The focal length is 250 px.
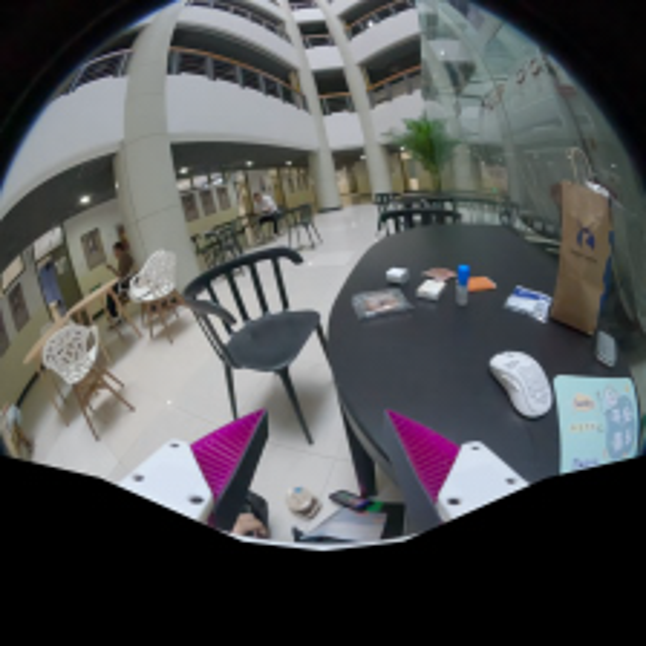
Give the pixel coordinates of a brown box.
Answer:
(586, 255)

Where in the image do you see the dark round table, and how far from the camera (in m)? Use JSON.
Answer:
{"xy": [434, 361], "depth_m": 0.350}

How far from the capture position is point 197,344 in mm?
2210

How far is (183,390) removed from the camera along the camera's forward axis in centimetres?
161.3

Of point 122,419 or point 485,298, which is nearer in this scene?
point 485,298

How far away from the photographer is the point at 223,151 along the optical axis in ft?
13.726

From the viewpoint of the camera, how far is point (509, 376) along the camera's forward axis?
25.6cm

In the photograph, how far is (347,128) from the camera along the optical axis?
608.2 cm

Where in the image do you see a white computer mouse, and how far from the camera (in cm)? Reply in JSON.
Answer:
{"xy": [520, 382], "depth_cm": 23.6}

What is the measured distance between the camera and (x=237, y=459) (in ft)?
0.301

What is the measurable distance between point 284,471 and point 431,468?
1114 millimetres

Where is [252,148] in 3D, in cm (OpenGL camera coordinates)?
(-165.0, 402.7, -465.8)

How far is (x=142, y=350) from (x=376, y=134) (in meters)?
7.610

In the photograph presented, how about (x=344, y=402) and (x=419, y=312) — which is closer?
(x=344, y=402)

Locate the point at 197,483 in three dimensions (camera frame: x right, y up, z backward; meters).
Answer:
(-0.045, -0.057, -0.067)

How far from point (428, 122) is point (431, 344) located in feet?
15.629

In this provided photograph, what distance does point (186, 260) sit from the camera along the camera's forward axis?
3.151 meters

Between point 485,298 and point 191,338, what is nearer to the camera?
point 485,298

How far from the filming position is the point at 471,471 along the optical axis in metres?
0.073

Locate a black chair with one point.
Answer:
(260, 312)

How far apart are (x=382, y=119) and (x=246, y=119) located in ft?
12.983
